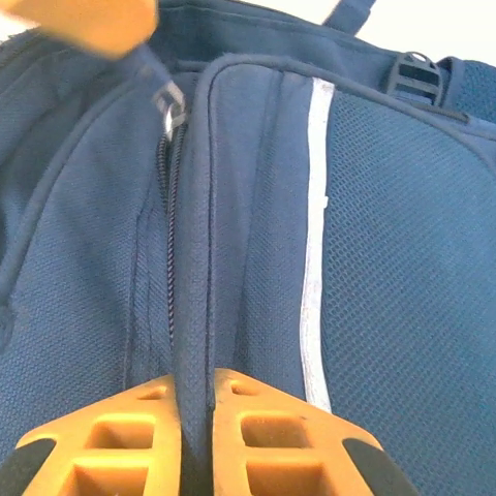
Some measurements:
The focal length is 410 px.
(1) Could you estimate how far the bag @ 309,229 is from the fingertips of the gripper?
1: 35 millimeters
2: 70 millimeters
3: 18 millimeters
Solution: 2
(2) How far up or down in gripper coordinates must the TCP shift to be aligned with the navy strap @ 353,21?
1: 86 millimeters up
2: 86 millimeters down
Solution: 1
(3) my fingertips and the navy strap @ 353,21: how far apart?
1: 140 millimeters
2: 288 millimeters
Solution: 2
